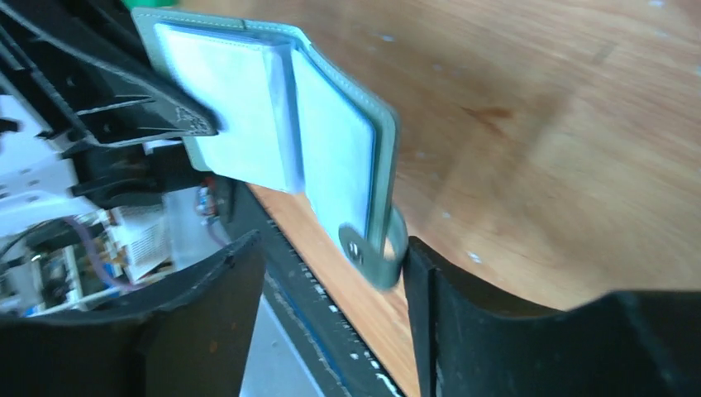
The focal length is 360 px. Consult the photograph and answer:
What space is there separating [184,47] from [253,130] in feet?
0.163

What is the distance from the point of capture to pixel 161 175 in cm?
44.7

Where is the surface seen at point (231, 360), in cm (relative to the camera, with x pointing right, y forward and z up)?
(-3.5, 10.8, -5.0)

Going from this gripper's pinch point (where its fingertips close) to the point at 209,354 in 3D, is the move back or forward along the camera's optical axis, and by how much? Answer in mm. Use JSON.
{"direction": "back", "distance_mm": 57}

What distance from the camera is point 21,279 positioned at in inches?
28.77

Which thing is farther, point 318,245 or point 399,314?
point 318,245

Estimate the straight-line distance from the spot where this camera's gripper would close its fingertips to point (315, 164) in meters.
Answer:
0.045

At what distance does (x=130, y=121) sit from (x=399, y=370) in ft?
0.793

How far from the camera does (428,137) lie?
7.31 inches

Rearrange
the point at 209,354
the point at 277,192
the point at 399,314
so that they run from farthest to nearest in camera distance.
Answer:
the point at 277,192 > the point at 399,314 > the point at 209,354

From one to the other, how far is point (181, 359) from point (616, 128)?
0.149 m

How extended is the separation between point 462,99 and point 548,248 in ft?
0.249

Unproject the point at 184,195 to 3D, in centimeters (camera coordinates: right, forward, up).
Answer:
(-30.6, 66.8, 0.2)

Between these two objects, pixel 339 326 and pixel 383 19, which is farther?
pixel 339 326

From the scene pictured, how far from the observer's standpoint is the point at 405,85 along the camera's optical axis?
19.0 cm

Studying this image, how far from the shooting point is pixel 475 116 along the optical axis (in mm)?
162

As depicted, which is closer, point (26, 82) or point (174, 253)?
point (26, 82)

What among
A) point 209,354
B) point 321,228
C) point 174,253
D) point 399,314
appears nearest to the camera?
point 209,354

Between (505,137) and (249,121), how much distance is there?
125 millimetres

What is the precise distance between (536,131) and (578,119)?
0.016 metres

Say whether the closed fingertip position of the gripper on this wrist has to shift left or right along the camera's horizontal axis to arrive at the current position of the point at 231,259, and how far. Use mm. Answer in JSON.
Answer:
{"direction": "left", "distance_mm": 30}

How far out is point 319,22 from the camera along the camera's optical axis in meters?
0.235

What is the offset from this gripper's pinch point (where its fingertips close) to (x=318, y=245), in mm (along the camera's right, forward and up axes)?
(-19, 159, -24)

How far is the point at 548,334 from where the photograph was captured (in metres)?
0.044

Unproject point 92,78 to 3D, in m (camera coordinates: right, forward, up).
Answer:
(-0.139, 0.191, 0.064)

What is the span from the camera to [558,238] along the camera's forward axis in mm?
145

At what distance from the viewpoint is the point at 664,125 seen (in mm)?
111
